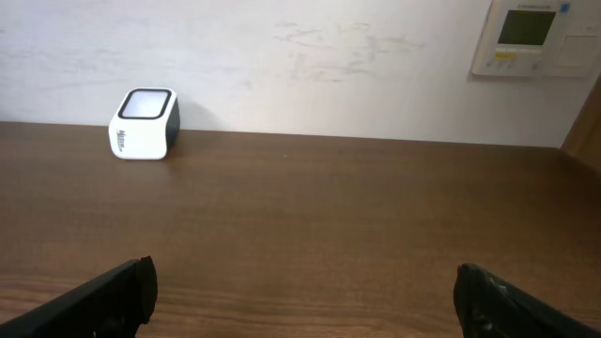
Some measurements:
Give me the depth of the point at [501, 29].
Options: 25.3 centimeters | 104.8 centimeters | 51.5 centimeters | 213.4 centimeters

51.5 centimeters

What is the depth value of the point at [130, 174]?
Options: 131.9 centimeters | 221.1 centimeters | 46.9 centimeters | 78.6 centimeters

46.9 centimeters

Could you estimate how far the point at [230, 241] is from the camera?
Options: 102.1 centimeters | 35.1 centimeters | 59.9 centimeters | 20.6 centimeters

35.1 centimeters

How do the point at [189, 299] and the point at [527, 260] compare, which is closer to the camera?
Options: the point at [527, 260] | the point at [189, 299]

the point at [189, 299]

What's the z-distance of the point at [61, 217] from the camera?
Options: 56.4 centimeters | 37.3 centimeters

37.3 centimeters

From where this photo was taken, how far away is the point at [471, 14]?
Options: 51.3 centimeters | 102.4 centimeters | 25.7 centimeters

51.3 centimeters

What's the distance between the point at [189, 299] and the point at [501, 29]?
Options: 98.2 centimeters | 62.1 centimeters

62.1 centimeters

